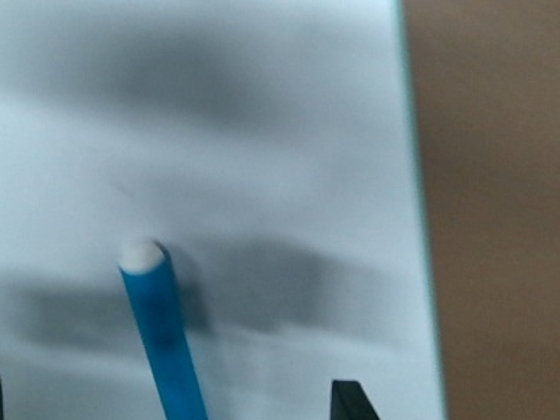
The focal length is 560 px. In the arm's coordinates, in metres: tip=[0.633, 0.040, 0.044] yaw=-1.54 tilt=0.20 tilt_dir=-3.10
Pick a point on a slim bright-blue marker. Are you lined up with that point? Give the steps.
Slim bright-blue marker: at (145, 266)
Going straight down, the gripper lands at: (176, 329)
Error right in the picture ≈ -0.009 m
Error up in the picture ≈ 0.024 m
Picture right, in the arm's axes = (cos(yaw), sin(yaw)) = (cos(-1.54), sin(-1.54)) = (0.031, -1.000)
Picture up, in the arm's axes = (-sin(yaw), cos(yaw)) = (1.000, 0.031)
Move = error right · picture right + error up · picture up = -0.009 · (0.031, -1.000) + 0.024 · (1.000, 0.031) = (0.024, 0.010) m
Target = tip + move = (0.633, 0.040) + (0.024, 0.010) = (0.657, 0.050) m
Length of the move = √(0.024² + 0.010²) = 0.026 m
Lined up (within 0.02 m)? 0.026 ≥ 0.02, so no
